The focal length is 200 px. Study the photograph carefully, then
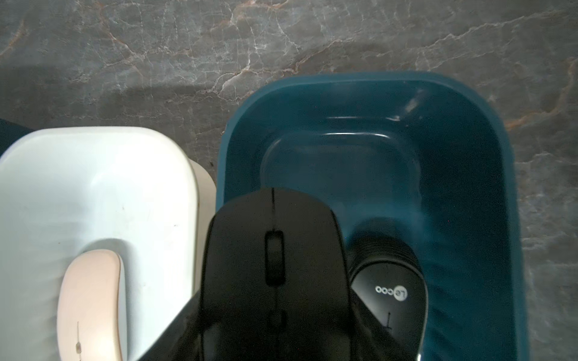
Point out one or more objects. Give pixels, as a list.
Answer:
- black mouse (275, 265)

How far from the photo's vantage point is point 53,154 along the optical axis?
5.74 inches

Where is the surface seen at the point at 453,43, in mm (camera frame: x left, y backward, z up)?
(-155, -178, 113)

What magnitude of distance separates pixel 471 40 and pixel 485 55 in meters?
0.017

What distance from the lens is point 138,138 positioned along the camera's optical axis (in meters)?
0.133

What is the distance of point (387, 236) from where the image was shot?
0.533 ft

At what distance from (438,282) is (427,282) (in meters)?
0.011

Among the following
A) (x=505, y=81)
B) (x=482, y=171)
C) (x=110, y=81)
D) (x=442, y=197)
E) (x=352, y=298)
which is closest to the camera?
(x=352, y=298)

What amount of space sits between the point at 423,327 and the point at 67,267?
301 mm

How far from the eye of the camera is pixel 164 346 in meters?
0.064

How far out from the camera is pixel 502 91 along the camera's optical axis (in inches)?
6.75

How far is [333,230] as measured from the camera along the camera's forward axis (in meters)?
0.088

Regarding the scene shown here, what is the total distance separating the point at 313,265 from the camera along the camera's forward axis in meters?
0.081

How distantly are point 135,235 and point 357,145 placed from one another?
0.219m

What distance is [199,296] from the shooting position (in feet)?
0.245

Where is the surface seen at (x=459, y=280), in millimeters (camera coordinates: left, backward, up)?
(-117, -130, -60)

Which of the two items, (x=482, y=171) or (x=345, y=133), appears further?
(x=345, y=133)

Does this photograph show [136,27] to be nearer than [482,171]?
No
